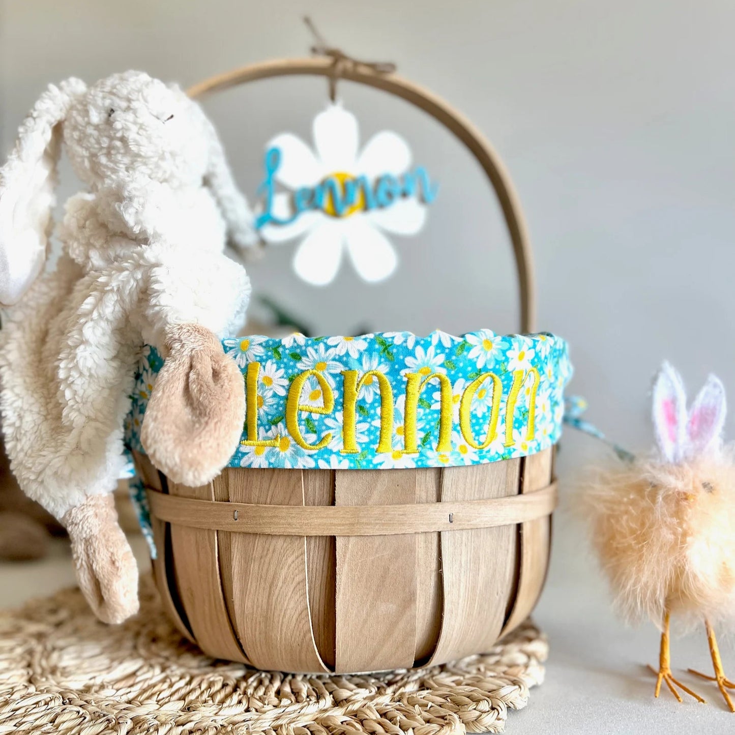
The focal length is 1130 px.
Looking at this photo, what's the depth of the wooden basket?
64.7 cm

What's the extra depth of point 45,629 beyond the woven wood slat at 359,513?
12.7 cm

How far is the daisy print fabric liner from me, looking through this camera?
64.1 cm

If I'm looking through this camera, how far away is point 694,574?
67.5 cm

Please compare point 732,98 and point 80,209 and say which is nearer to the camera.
Point 80,209

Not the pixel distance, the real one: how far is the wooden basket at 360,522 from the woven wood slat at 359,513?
0.5 cm

